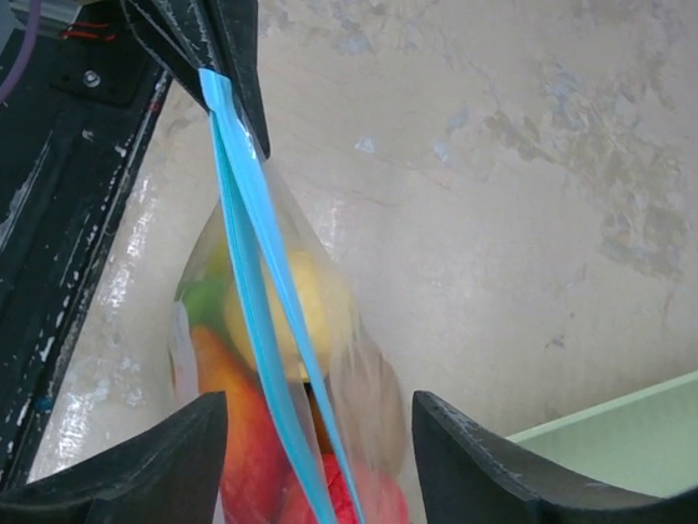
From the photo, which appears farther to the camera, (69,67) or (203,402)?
(69,67)

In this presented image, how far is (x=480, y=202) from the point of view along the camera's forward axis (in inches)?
19.08

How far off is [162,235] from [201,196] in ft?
0.148

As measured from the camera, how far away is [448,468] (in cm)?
10.5

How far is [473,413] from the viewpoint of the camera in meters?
0.423

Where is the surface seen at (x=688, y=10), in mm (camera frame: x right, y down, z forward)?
(374, -277, 608)

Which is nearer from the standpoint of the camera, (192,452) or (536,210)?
(192,452)

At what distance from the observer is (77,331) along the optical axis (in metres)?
0.391

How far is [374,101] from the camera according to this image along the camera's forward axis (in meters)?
0.500

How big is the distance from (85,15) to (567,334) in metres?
0.497

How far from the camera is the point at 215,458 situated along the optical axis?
0.130 meters

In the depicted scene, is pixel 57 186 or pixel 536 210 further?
pixel 536 210

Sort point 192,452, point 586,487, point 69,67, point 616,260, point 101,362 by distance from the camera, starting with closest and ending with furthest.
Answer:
1. point 586,487
2. point 192,452
3. point 101,362
4. point 69,67
5. point 616,260

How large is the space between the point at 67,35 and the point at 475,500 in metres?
0.511

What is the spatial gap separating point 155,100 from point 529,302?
0.364m

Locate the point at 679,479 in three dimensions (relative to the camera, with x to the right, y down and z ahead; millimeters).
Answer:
(260, 171, 432)

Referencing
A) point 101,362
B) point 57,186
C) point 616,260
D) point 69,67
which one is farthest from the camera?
point 616,260

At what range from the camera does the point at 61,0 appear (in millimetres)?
452

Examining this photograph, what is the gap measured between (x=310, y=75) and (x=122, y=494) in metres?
0.472

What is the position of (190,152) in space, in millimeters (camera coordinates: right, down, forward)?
(-135, -92, 453)

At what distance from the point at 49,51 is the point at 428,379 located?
0.421 m

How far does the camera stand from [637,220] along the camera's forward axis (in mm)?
507

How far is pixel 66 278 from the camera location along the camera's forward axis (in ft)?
1.310
